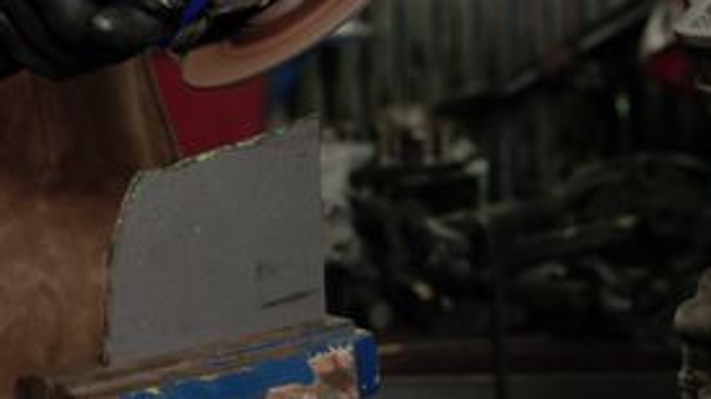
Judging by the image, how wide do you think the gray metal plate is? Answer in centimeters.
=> Approx. 12.8cm.
